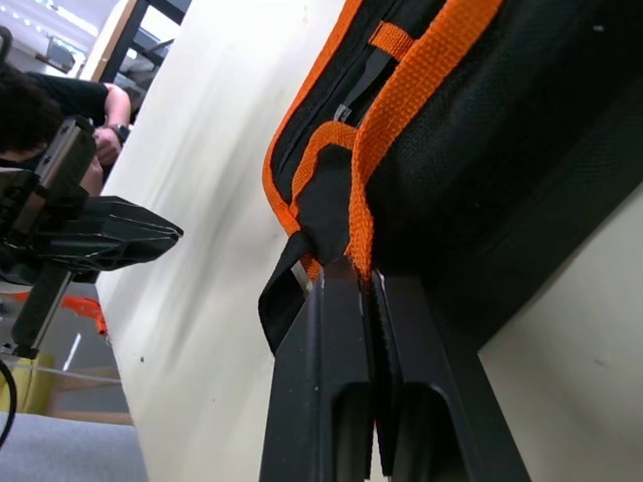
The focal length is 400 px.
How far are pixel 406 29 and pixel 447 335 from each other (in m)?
0.14

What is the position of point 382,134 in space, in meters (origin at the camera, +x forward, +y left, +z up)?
(0.102, -0.016, 0.027)

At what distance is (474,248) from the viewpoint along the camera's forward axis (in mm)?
101

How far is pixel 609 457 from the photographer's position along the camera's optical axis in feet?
0.26

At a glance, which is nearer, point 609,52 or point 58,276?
point 609,52

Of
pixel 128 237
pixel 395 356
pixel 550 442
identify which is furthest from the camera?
pixel 128 237

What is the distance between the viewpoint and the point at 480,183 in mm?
97

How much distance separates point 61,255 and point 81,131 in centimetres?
7.7

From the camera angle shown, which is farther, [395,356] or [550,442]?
[550,442]

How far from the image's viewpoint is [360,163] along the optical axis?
0.10 metres

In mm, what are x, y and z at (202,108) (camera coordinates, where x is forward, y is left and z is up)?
(369, 111, 122)

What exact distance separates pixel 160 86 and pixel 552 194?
579 millimetres

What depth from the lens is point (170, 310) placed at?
0.843 feet

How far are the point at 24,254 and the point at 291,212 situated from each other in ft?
0.44

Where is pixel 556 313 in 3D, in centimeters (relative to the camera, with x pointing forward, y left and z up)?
(9.3, -5.5, -1.7)

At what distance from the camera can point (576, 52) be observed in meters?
0.09

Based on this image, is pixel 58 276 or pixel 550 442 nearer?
pixel 550 442

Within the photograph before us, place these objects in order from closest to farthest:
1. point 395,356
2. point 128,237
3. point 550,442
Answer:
point 395,356, point 550,442, point 128,237

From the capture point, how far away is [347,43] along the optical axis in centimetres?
18.5

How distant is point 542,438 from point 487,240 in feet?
0.15

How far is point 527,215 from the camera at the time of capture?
97 millimetres

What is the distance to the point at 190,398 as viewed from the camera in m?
0.20

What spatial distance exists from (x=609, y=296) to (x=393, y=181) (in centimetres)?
5.5
